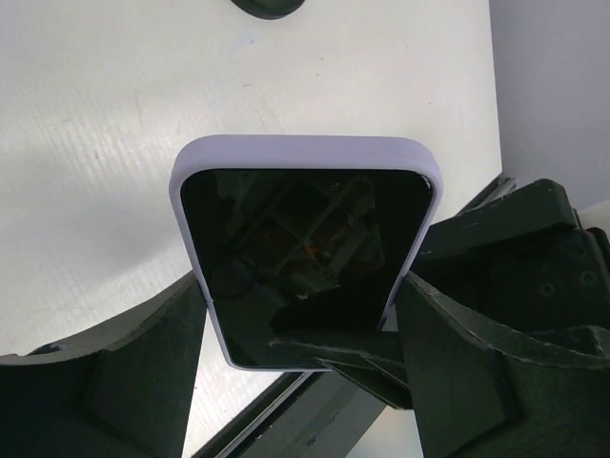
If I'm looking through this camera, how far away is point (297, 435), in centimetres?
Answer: 39.9
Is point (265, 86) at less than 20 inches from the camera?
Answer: Yes.
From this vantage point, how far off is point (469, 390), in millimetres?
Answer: 80
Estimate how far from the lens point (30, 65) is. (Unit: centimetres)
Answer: 21.4
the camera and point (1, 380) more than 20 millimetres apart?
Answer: Yes.
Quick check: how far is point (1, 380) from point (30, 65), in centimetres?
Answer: 23.7
